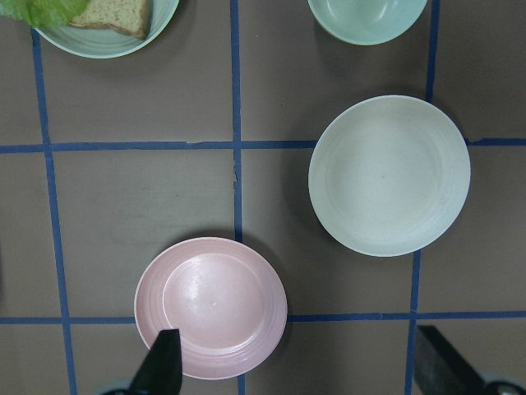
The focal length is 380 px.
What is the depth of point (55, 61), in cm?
47.4
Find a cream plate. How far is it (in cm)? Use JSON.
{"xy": [389, 172], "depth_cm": 49.4}
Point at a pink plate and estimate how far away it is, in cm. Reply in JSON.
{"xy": [209, 287], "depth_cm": 53.1}
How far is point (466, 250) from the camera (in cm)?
52.1
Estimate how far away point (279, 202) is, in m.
0.508
